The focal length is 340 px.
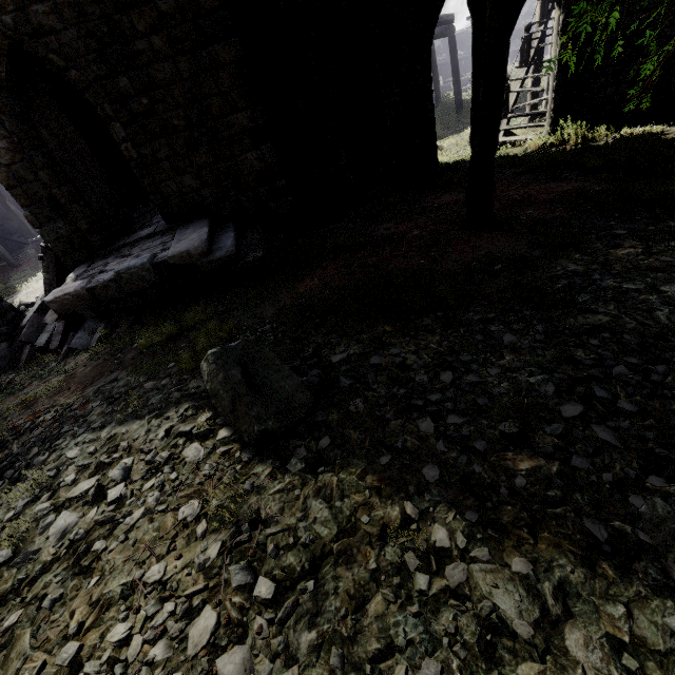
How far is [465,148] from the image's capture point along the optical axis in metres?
15.3

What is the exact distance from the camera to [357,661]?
1.86 meters

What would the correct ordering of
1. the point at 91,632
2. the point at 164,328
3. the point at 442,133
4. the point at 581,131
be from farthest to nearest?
the point at 442,133, the point at 581,131, the point at 164,328, the point at 91,632

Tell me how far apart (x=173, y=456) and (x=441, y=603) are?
281 centimetres

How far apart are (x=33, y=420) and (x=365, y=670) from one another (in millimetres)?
5497

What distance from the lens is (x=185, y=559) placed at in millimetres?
2568

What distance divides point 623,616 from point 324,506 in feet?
6.02

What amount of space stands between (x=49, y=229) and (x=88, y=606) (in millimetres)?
8936

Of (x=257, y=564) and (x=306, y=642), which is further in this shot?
(x=257, y=564)

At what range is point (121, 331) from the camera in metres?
6.59

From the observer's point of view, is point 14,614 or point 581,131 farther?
point 581,131

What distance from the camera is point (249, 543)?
2.55m

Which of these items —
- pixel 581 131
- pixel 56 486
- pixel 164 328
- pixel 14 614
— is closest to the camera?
pixel 14 614

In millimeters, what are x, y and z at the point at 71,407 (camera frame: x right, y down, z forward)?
(-3874, 1020, 4910)

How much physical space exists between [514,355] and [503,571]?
2.10 metres

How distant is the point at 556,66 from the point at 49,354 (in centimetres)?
1466

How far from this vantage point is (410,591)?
2070mm

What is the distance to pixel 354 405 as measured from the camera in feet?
11.0

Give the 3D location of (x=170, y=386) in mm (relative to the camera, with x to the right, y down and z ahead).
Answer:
(-2322, 681, 4688)

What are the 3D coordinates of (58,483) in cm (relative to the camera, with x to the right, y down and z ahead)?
(-299, 157, 362)

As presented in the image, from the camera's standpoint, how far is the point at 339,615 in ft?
6.74

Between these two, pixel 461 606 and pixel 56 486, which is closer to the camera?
pixel 461 606

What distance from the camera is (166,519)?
2.90 m
